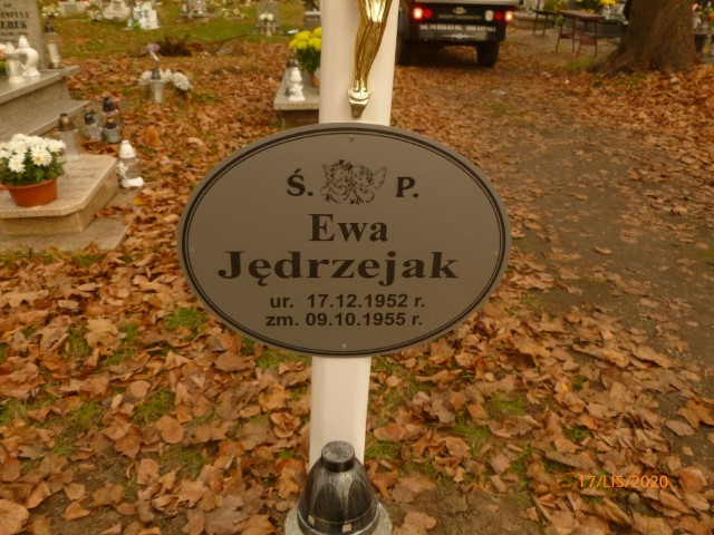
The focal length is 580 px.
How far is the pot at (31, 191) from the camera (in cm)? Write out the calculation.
Edges: (6, 189), (57, 182)
True size: about 19.9 cm
Size in the image = sqrt((57 - 6)^2 + (189 - 182)^2) = 51 px
Distance = focal length * true size / size in the image = 580 * 19.9 / 51 = 226.3 cm
